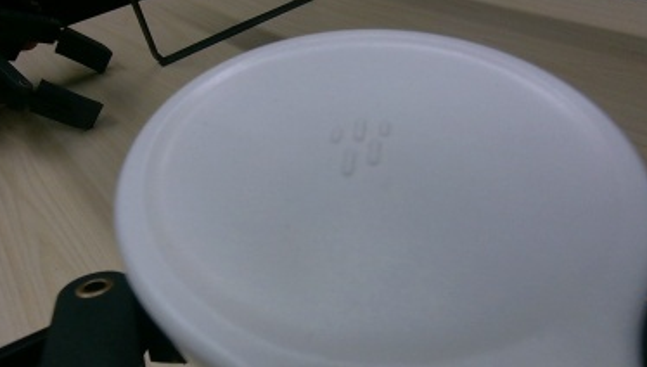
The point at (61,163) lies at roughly 239 millimeters from the camera.
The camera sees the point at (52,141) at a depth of 257 millimeters.
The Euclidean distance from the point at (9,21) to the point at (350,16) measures 285 millimeters.
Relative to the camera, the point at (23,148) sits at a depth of 254 millimeters.
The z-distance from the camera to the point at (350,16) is 382 millimeters.
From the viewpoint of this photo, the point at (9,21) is 264 millimeters away.
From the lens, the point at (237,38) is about 359 millimeters away.
